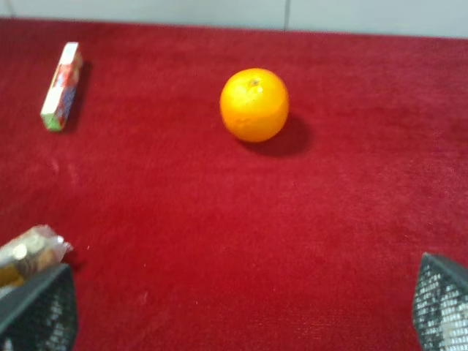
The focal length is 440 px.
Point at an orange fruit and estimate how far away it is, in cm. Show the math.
Pixel: (254, 102)
Edges: (254, 68), (254, 141)
Size in the image = 141 − 68 = 73 px
Physical size ≈ 7.7 cm
Distance = focal length × physical size ÷ size in the image = 440 × 7.7 ÷ 73 = 46.4 cm
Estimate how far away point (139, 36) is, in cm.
62.2
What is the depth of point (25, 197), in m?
0.460
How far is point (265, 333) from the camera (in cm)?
37.7
